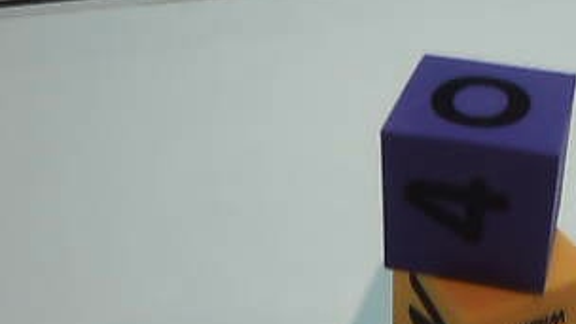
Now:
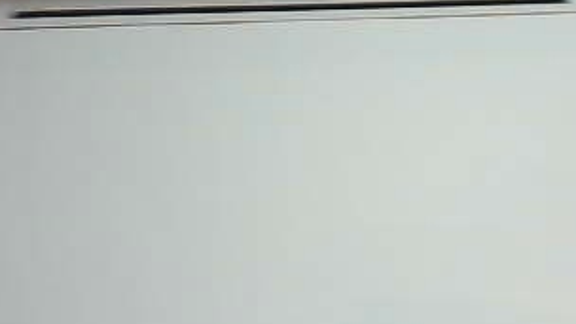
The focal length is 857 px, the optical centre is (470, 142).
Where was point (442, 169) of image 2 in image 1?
[187, 163]
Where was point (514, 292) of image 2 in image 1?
[257, 290]
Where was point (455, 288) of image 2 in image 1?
[192, 294]
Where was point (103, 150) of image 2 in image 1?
out of view
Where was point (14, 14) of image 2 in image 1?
out of view
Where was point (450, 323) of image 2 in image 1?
out of view
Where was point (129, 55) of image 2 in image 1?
out of view
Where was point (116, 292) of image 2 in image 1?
out of view
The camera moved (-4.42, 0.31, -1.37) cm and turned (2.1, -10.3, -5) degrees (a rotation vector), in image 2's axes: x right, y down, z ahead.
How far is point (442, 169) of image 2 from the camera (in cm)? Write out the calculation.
Match in image 1: (187, 163)
Lens distortion: small
Corrected for the turn = (187, 163) rotated by (-2.1, 10.3, 5) degrees = (348, 176)
Disparity in x = 348 - 442 = -94 px
Pixels from centre = 348 - 470 = -122 px
Depth = (focal length * move right - pixels from centre * move ahead) / disparity = (857 * (-4.42) - (-122) * (-1.37)) / (-94) = (-3787.94 - 167.14) / (-94) = -3955.08 / (-94) = 42.1 cm
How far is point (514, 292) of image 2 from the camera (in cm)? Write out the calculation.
Match in image 1: (257, 290)
Lens distortion: small
Corrected for the turn = (257, 290) rotated by (-2.1, 10.3, 5) degrees = (401, 306)
Disparity in x = 401 - 514 = -113 px
Pixels from centre = 401 - 470 = -69 px
Depth = (focal length * move right - pixels from centre * move ahead) / disparity = (857 * (-4.42) - (-69) * (-1.37)) / (-113) = (-3787.94 - 94.53) / (-113) = -3882.47 / (-113) = 34.4 cm
